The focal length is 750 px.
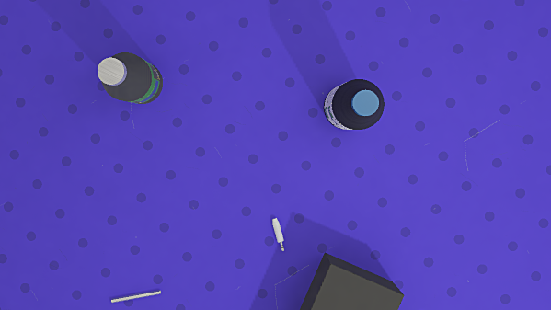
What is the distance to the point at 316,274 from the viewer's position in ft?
3.476

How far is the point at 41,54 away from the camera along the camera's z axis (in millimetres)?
1055

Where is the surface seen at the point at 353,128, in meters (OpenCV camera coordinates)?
(0.096, -0.033, 0.933)

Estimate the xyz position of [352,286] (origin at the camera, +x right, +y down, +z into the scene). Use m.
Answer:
(0.100, 0.171, 0.990)

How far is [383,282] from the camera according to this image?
1.022 metres

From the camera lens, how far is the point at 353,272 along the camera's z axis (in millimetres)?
995

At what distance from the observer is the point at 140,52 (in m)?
1.058

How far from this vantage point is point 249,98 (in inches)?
41.93

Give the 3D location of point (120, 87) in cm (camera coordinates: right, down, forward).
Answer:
(-18.4, -7.9, 88.2)

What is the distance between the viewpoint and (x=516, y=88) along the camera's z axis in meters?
1.074

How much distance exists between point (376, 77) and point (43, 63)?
18.58 inches

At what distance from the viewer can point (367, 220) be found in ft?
3.530

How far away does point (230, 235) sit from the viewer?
1.072 m
